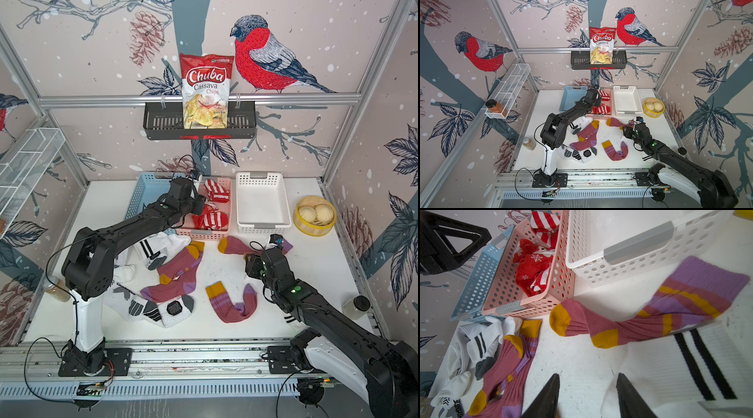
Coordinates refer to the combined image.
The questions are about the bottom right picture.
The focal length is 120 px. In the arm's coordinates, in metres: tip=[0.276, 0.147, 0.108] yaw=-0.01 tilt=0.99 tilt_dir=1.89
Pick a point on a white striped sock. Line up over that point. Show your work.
White striped sock: at (659, 364)
Going straight down, the gripper lands at: (617, 376)
Gap right in the image ≈ 0.059 m
Gap up in the image ≈ 0.015 m
Image right, in the arm's axes = (cos(yaw), sin(yaw)) = (cos(-0.01), sin(-0.01)) = (1.000, -0.010)
Image up, in the arm's axes = (-sin(yaw), cos(yaw)) = (0.010, 1.000)
Move = gap right * image right + gap up * image up = 0.059 * (1.000, -0.010) + 0.015 * (0.010, 1.000) = (0.059, 0.014) m
Goal = tip + move = (0.276, 0.147) + (0.059, 0.014) = (0.335, 0.161) m
Distance to move = sqrt(0.059^2 + 0.014^2) = 0.061 m
Lined up to begin with (within 0.02 m)? 0.061 >= 0.02, so no
